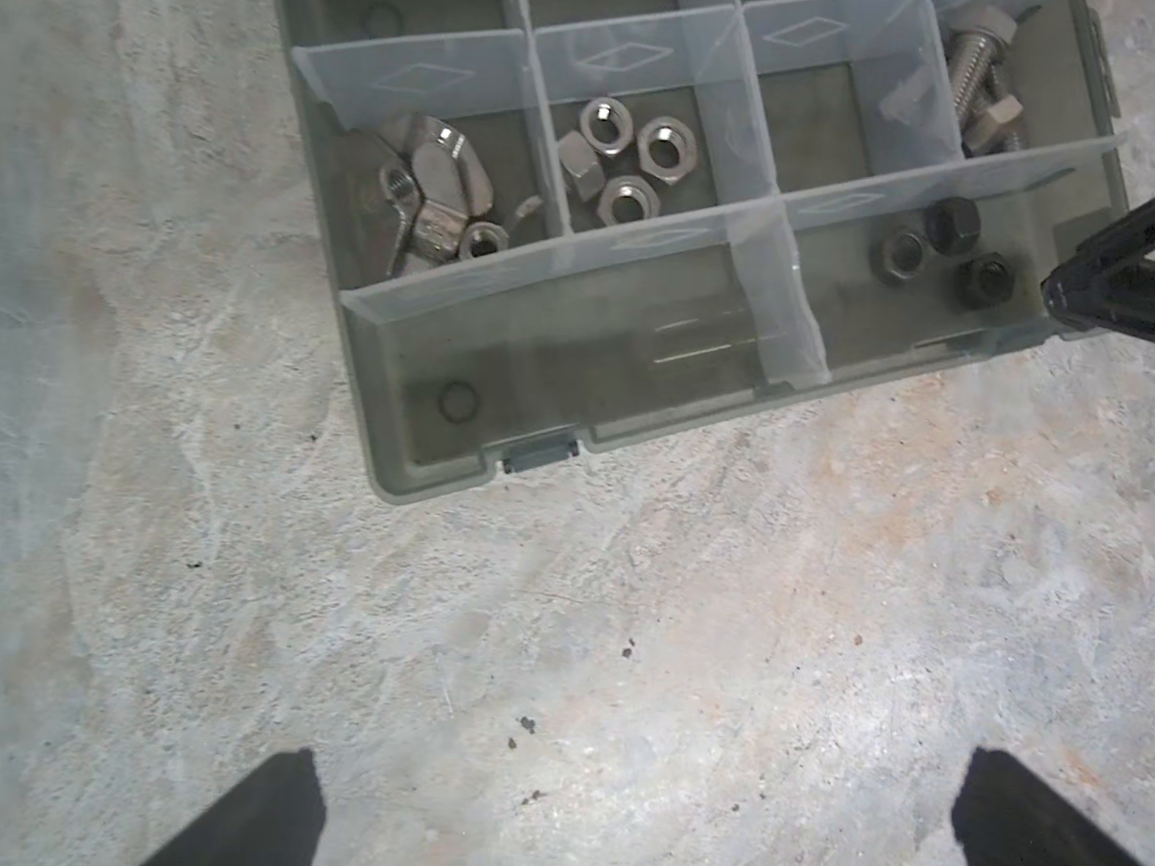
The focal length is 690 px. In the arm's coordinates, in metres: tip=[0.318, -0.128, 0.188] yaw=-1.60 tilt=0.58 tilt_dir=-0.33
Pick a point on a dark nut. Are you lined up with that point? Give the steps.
Dark nut: pixel (950, 218)
Going straight down, the gripper lands at: (546, 570)
Gap right in the picture ≈ 0.167 m
Gap up in the picture ≈ 0.135 m
Picture right, in the arm's axes = (cos(yaw), sin(yaw)) = (cos(-1.60), sin(-1.60)) = (-0.029, -1.000)
Picture up, in the arm's axes = (-sin(yaw), cos(yaw)) = (1.000, -0.029)
Move = gap right · picture right + gap up · picture up = 0.167 · (-0.029, -1.000) + 0.135 · (1.000, -0.029) = (0.130, -0.171) m
Goal = tip + move = (0.318, -0.128) + (0.130, -0.171) = (0.448, -0.299) m
Distance to move = √(0.130² + (-0.171)²) = 0.215 m
Lined up (within 0.02 m)? 0.215 ≥ 0.02, so no
